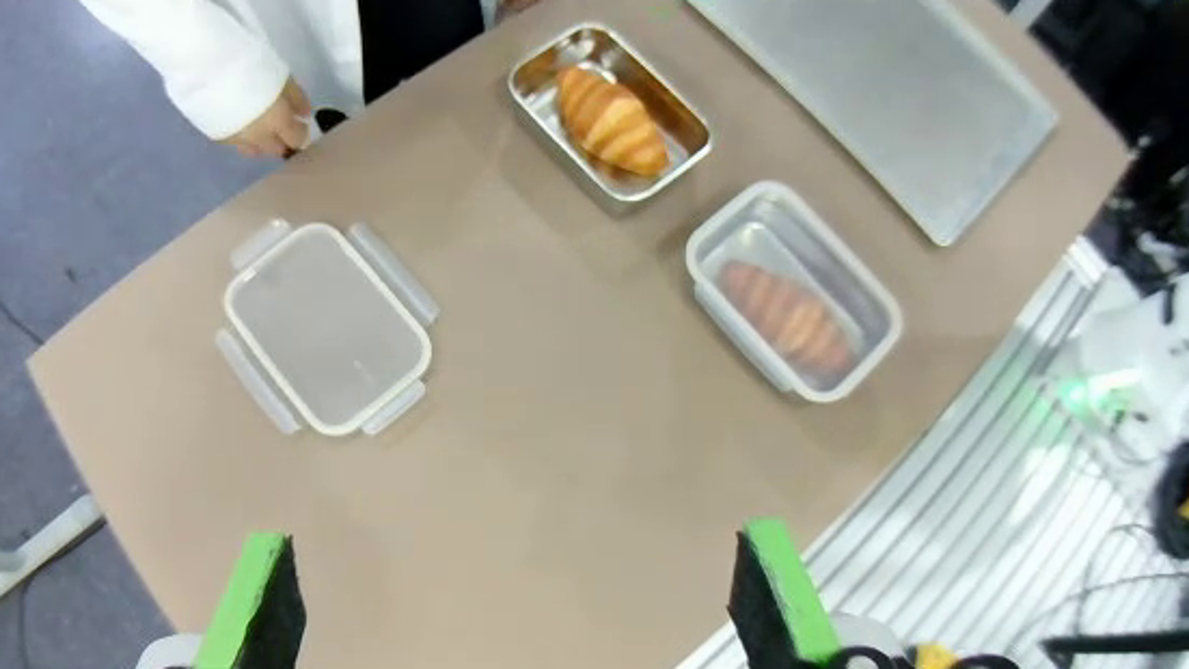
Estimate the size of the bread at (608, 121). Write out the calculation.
True size ~ 12.0 cm
Opposite edges: (558, 96), (668, 151)
Size in the image = sqrt((668 - 558)**2 + (151 - 96)**2) = 123 px
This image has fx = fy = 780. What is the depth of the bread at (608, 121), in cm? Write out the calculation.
Distance = focal length * true size / size in the image = 780 * 12.0 / 123 = 76.1 cm
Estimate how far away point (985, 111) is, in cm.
79.1
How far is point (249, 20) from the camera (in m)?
0.671
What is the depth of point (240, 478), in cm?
65.1
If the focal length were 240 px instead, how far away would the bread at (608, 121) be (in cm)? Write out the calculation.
Distance = focal length * true size / size in the image = 240 * 12.0 / 123 = 23.4 cm
